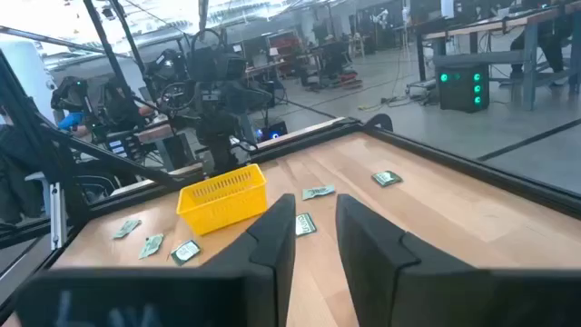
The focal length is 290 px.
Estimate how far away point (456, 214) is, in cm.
38.1
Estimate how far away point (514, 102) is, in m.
2.899
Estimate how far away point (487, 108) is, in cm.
292.7
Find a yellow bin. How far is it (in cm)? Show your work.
Location: (222, 200)
Endpoints: (179, 216), (265, 185)
Span in the image = √((265 − 179)² + (216 − 185)²) = 91 px
True span ≈ 14.5 cm
Distance from the camera = focal length × true span / span in the image = 290 × 14.5 / 91 = 46.2 cm
